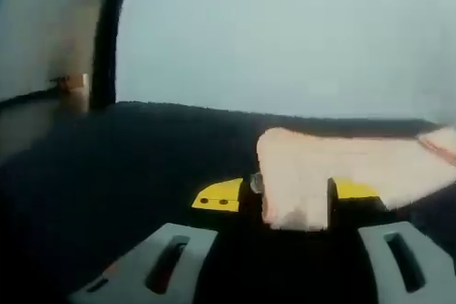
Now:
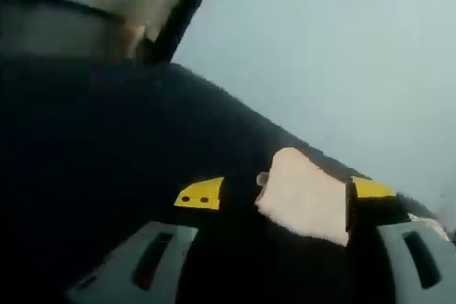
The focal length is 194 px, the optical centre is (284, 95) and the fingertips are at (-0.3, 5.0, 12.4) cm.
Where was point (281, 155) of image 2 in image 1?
[265, 142]
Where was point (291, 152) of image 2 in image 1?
[277, 133]
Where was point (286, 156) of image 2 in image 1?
[271, 142]
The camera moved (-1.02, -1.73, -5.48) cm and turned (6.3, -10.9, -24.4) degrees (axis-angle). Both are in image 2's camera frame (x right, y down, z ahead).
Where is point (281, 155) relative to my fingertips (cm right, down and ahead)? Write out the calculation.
Same point in image 1: (265, 142)
Lens distortion: small
With the camera's turn undone = (265, 142) rotated by (-6.3, 10.9, 24.4) degrees = (278, 159)
Disparity in y = 159 - 155 = 4 px, too small to triangulate
Estimated depth ≈ 30.4 cm
Right of the camera ≈ -0.4 cm
Down from the camera ≈ 9.8 cm
From the fingertips = (right, down, depth) - fingertips = (-0.4, 9.8, 30.4) - (-0.3, 5.0, 12.4) = (-0.1, 4.8, 18.0) cm
Would closing now pinch that exact spot? no
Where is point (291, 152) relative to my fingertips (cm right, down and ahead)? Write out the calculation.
Same point in image 1: (277, 133)
Lens distortion: small
With the camera's turn undone = (277, 133) rotated by (-6.3, 10.9, 24.4) degrees = (293, 157)
Disparity in y = 157 - 152 = 5 px, too small to triangulate
Estimated depth ≈ 32.1 cm
Right of the camera ≈ 1.2 cm
Down from the camera ≈ 9.7 cm
From the fingertips = (right, down, depth) - fingertips = (1.2, 9.7, 32.1) - (-0.3, 5.0, 12.4) = (1.5, 4.7, 19.7) cm
Would closing now pinch that exact spot? no
